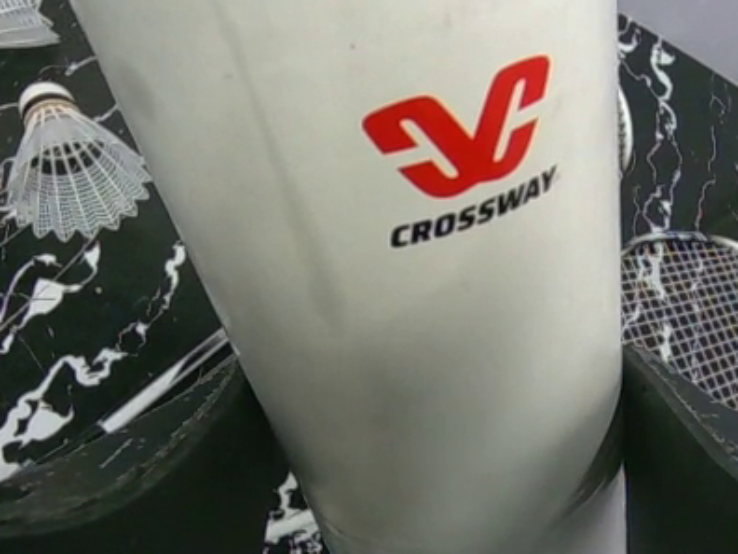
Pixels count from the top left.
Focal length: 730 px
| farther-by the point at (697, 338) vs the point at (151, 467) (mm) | 394 |
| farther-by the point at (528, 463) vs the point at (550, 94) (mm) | 25 |
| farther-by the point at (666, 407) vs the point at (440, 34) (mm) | 29 |
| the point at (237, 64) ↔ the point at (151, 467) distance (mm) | 47 |
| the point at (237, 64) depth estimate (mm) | 76 |
